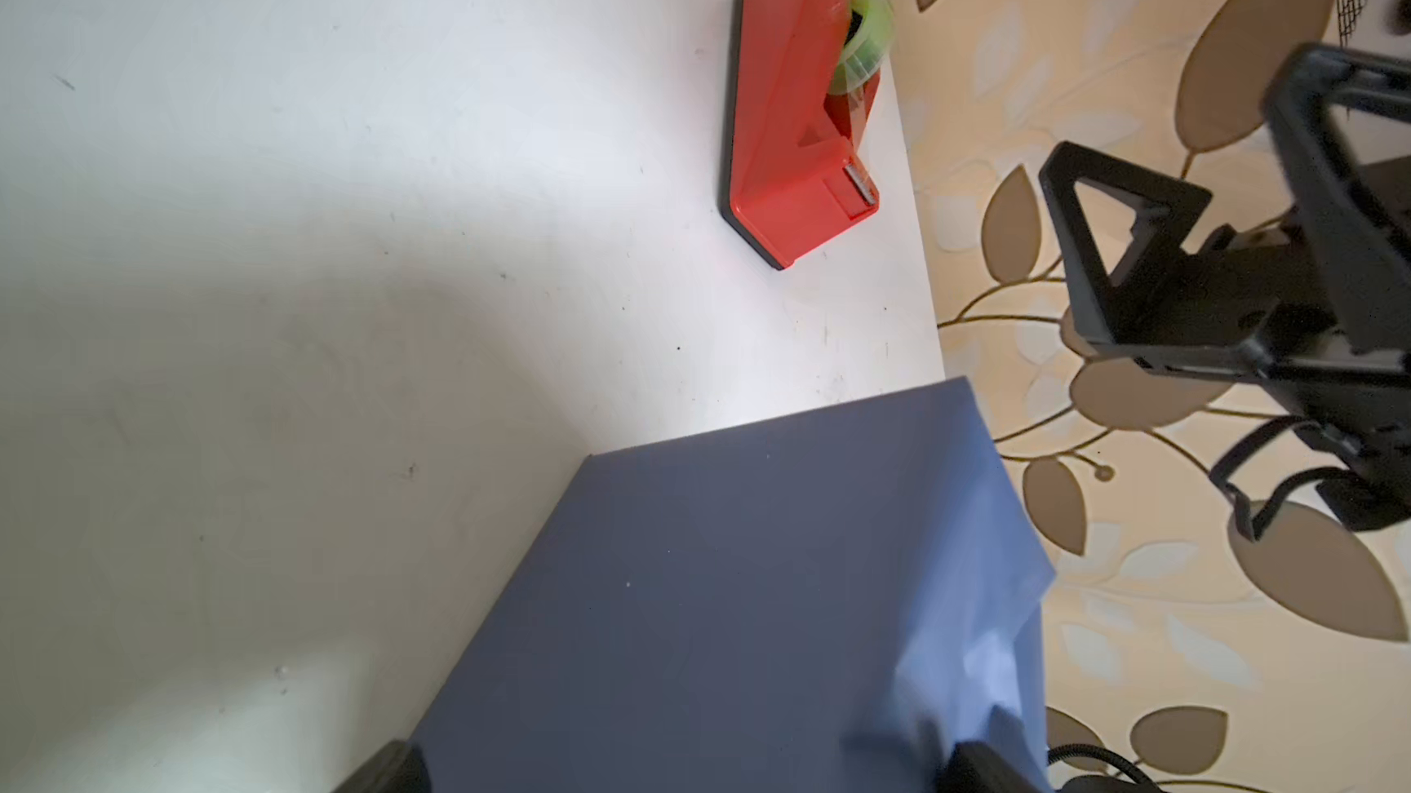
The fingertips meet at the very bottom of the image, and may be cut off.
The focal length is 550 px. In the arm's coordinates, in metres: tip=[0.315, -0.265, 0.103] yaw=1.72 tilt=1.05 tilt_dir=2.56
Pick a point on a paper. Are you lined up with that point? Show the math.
Paper: at (712, 652)
Spot straight below the gripper: (681, 779)
Error right in the picture ≈ 0.013 m
Error up in the picture ≈ 0.018 m
Picture right, in the arm's axes = (cos(yaw), sin(yaw)) = (cos(1.72), sin(1.72)) = (-0.149, 0.989)
Picture up, in the arm's axes = (-sin(yaw), cos(yaw)) = (-0.989, -0.149)
Move = error right × picture right + error up × picture up = 0.013 × (-0.149, 0.989) + 0.018 × (-0.989, -0.149) = (-0.020, 0.010) m
New position = tip + move = (0.315, -0.265) + (-0.020, 0.010) = (0.295, -0.255) m
Length of the move = √((-0.020)² + 0.010²) = 0.022 m
Lined up (within 0.02 m)? 0.022 ≥ 0.02, so no
